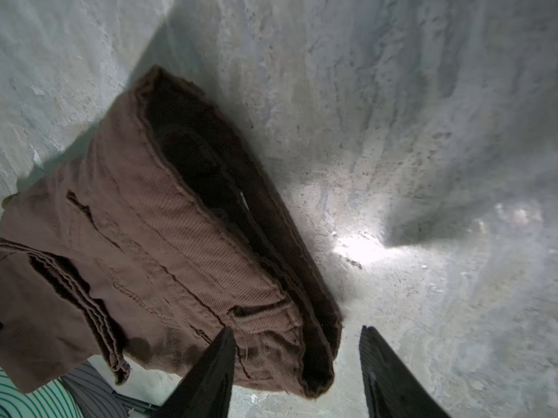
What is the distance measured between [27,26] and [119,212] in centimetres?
14.8

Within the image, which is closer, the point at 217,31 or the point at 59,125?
the point at 217,31

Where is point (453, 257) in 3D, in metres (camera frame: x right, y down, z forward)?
(0.076, 0.020, 0.096)

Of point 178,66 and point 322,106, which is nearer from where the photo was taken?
point 322,106

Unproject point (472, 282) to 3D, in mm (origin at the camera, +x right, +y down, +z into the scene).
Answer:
(85, 30, 97)

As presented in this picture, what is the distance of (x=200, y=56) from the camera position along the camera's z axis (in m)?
0.11

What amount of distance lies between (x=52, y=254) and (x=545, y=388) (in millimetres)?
352

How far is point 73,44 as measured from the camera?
5.97 inches

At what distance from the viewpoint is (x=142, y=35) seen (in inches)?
4.88

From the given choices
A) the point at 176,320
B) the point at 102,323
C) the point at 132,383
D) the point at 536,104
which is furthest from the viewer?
the point at 132,383

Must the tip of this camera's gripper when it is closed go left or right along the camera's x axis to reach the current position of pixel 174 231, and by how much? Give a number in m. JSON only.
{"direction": "left", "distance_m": 0.053}

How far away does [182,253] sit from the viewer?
0.382 ft

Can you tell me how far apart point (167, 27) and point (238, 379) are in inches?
7.80

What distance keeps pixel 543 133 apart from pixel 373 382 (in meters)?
0.09

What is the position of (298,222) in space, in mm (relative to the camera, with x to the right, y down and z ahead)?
(12, 7, 128)

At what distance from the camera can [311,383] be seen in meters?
0.13

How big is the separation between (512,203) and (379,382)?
0.07m

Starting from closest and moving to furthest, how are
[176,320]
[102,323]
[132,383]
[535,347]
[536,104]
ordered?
[536,104] < [535,347] < [176,320] < [102,323] < [132,383]

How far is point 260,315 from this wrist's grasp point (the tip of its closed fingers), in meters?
0.03

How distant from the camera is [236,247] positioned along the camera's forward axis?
0.11 m

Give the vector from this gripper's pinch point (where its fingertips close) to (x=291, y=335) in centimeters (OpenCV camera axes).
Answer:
(0.0, 1.1, 2.6)

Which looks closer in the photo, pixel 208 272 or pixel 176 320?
pixel 208 272

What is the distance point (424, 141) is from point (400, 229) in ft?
0.12

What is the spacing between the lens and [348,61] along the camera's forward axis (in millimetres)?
84

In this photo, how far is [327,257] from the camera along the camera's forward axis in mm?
129

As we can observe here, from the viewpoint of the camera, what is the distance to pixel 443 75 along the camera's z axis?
0.239 ft

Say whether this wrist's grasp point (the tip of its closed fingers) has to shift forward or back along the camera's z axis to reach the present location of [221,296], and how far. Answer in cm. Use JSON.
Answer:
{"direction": "forward", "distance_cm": 3.8}
